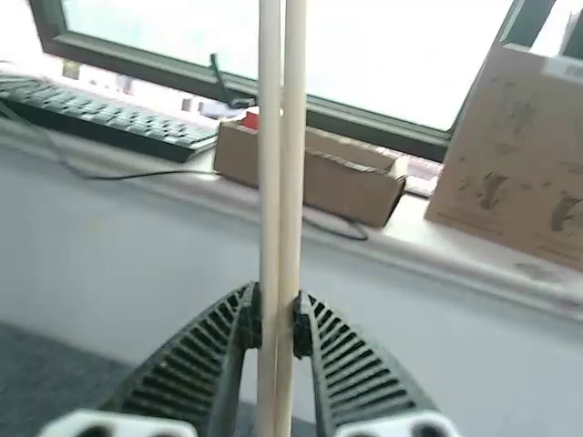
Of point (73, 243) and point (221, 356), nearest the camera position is point (221, 356).
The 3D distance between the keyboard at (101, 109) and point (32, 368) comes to 32.5 cm.
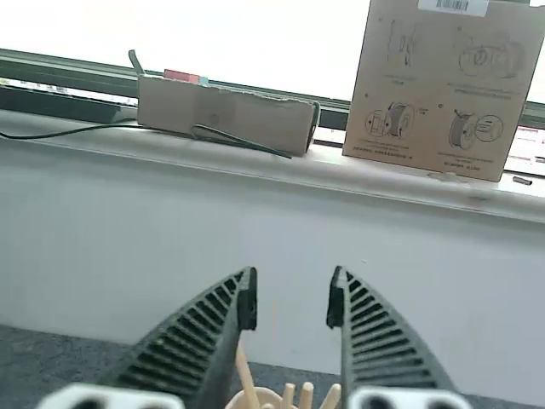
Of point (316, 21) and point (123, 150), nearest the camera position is point (123, 150).
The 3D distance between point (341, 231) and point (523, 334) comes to 24.6 cm.
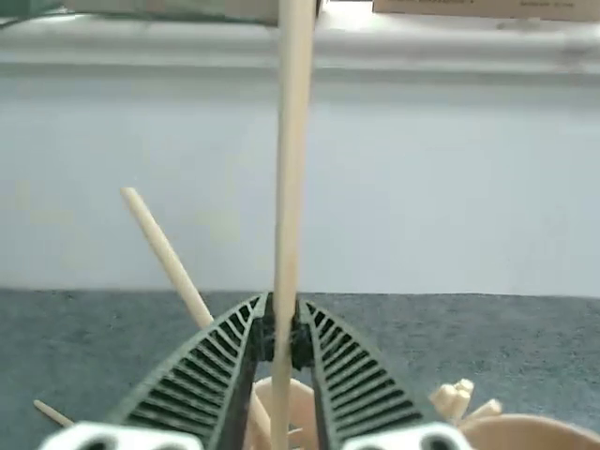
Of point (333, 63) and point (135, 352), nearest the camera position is point (333, 63).
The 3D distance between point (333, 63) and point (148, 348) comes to 31.3 cm.
